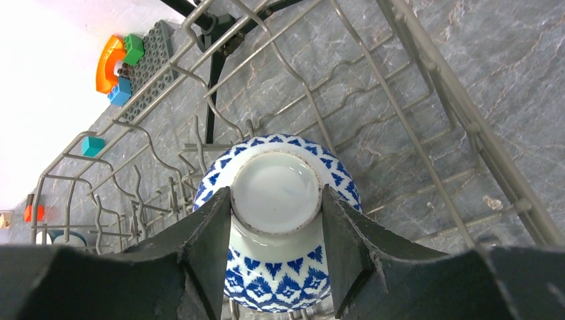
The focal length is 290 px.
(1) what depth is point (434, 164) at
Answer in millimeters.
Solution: About 192 millimeters.
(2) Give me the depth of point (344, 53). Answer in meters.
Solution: About 0.248 meters.
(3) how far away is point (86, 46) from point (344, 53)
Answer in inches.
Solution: About 16.1 inches.
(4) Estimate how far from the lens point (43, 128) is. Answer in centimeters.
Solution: About 55.3 centimeters.
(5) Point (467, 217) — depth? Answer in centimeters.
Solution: About 17.6 centimeters.
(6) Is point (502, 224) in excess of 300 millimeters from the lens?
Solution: No.
